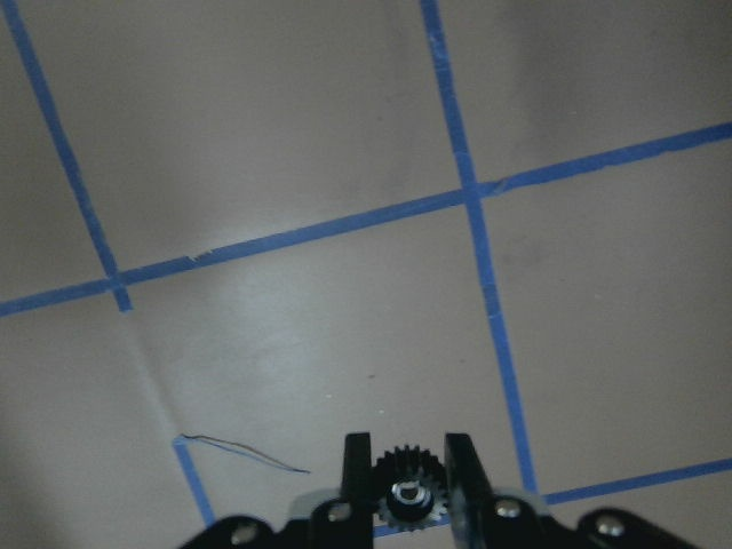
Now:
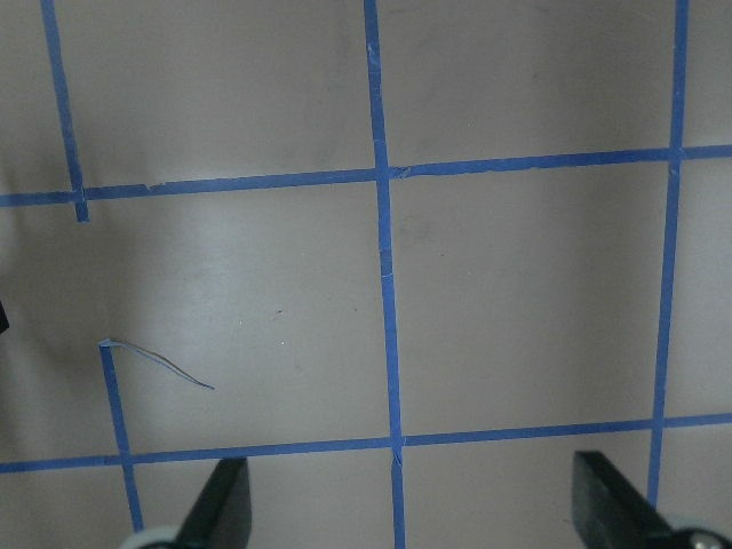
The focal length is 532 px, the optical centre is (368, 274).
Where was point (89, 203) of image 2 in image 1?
[129, 288]
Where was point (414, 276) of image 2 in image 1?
[528, 309]
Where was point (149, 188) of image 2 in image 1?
[194, 259]
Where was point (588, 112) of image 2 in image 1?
[730, 67]
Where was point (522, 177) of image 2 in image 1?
[652, 166]
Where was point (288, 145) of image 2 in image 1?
[350, 180]
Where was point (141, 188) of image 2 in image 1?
[185, 261]
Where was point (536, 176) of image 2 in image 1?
[671, 161]
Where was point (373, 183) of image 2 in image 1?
[461, 207]
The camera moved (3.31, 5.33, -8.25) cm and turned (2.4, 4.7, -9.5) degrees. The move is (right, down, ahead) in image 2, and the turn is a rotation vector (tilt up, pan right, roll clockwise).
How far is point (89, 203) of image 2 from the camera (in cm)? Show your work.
Same point in image 1: (129, 288)
Lens distortion: small
Without the rotation = (129, 288) rotated by (-2.4, -4.7, 9.5) degrees = (74, 266)
Parallax in y = 266 - 203 = 63 px
Pixels from centre = 266 - 274 = -8 px
Depth = (focal length * move down - pixels from centre * move ahead) / parallax = (532 * 5.33 - (-8) * (-8.25)) / 63 = (2835.56 - 66) / 63 = 2769.56 / 63 = 44.0 cm
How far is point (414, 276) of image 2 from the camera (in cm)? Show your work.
Same point in image 1: (528, 309)
Lens distortion: small
Without the rotation = (528, 309) rotated by (-2.4, -4.7, 9.5) degrees = (473, 352)
Parallax in y = 352 - 276 = 76 px
Pixels from centre = 352 - 274 = 78 px
Depth = (focal length * move down - pixels from centre * move ahead) / parallax = (532 * 5.33 - 78 * (-8.25)) / 76 = (2835.56 - (-643.5)) / 76 = 3479.06 / 76 = 45.8 cm
